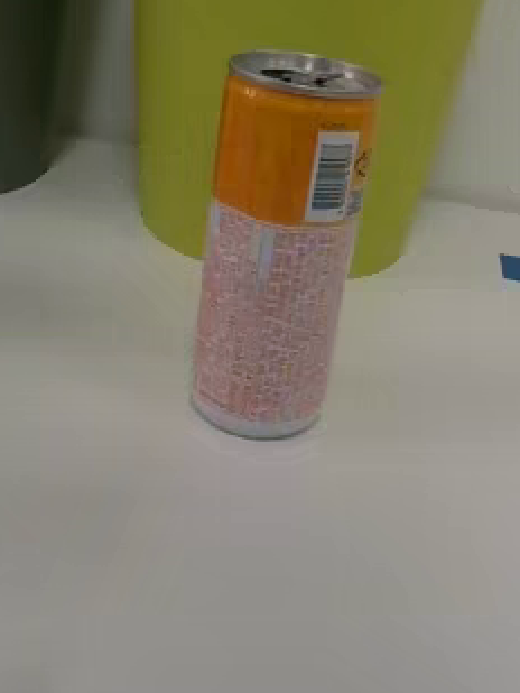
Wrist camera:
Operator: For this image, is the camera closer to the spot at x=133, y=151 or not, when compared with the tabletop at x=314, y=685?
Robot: no
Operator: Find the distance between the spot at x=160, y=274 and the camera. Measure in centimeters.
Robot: 44.5 cm
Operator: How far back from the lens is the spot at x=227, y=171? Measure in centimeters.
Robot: 29.0 cm
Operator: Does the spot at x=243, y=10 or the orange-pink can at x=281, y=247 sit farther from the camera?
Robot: the spot at x=243, y=10
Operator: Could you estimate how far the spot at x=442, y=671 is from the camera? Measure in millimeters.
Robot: 247 mm
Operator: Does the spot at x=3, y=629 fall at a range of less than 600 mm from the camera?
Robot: yes
